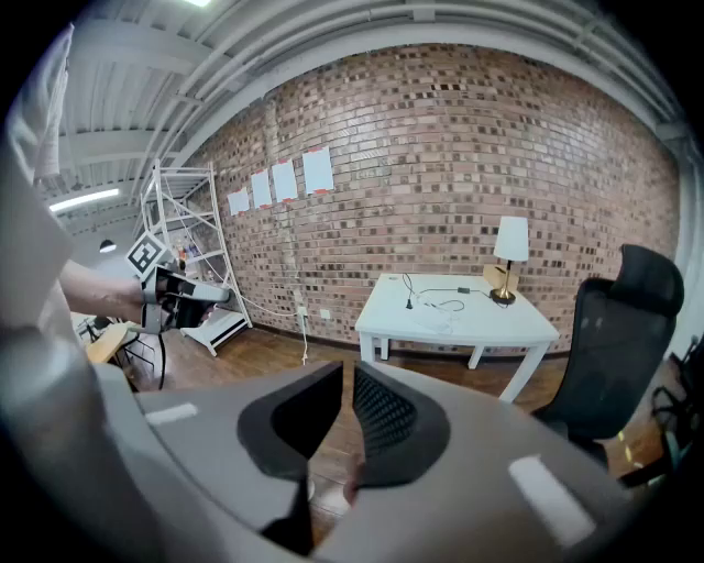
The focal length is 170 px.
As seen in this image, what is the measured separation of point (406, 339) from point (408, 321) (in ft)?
0.218

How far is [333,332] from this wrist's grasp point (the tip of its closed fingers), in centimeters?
143.1

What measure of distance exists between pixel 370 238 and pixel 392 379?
41.05 inches

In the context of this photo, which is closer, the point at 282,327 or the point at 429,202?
the point at 429,202

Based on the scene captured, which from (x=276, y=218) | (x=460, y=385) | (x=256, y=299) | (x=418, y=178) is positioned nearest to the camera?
(x=418, y=178)

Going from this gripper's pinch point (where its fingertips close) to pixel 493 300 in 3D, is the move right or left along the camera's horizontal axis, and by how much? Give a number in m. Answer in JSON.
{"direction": "right", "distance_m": 0.663}

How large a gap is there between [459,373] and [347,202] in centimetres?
149.6

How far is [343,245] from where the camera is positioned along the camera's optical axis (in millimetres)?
1146

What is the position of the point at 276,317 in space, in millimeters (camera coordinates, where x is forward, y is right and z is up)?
(1670, -794, -408)

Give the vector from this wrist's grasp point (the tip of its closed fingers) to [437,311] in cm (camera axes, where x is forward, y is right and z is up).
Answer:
(50.9, 35.3, -7.7)

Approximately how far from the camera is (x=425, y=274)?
1025mm

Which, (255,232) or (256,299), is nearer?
(255,232)

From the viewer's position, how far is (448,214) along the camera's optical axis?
0.858 metres

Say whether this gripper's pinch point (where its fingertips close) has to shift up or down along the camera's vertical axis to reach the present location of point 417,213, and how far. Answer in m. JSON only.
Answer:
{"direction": "up", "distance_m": 0.444}

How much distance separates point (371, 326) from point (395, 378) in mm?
527

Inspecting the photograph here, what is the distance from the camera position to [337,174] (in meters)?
0.980

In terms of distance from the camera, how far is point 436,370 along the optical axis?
3.685 ft

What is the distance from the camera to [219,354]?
4.724 feet

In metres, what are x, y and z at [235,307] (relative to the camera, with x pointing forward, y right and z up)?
(1.877, -1.476, -0.363)

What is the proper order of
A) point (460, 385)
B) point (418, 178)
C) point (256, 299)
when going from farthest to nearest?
1. point (256, 299)
2. point (460, 385)
3. point (418, 178)

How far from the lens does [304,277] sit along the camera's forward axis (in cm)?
135.7

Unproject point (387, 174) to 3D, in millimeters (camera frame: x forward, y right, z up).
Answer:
(888, 221, 630)

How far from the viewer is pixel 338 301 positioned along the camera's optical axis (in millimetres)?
1327

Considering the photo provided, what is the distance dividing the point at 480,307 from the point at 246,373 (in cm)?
177.5

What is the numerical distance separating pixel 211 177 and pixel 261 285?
4.231 ft

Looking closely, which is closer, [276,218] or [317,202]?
[317,202]

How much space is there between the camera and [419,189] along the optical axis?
0.863 metres
